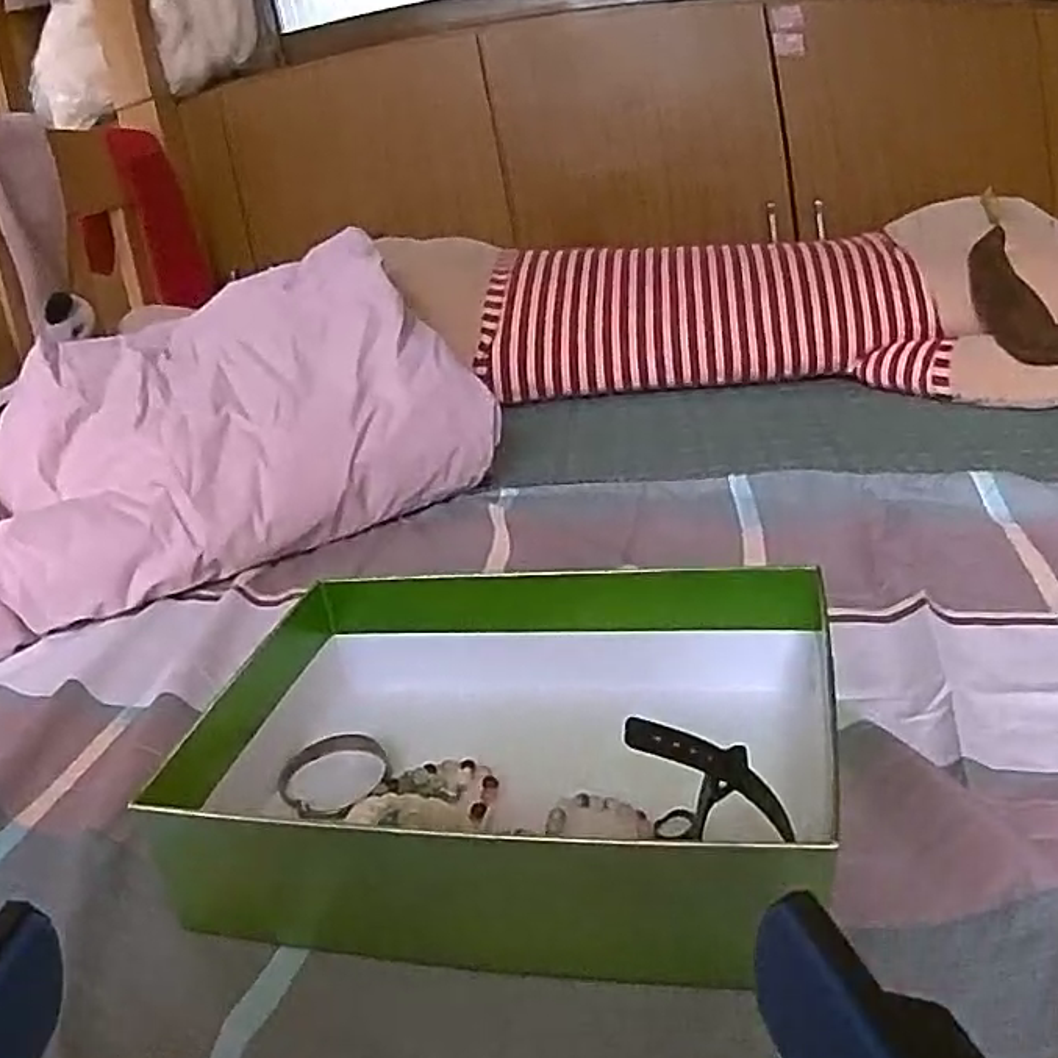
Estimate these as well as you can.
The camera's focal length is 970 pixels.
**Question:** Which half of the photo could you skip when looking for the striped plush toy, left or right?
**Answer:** left

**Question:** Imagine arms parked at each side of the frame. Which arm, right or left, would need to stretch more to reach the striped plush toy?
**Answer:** left

